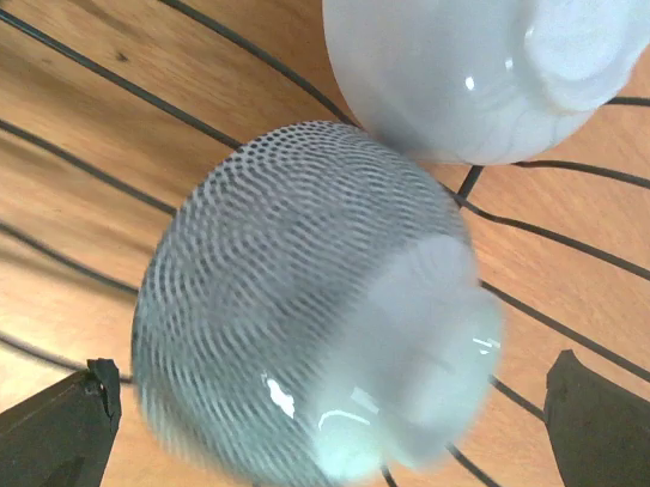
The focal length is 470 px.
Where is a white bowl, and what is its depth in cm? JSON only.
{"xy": [477, 50], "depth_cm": 12.3}
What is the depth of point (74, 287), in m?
0.168
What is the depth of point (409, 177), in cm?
12.5
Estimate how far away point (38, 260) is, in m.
0.161
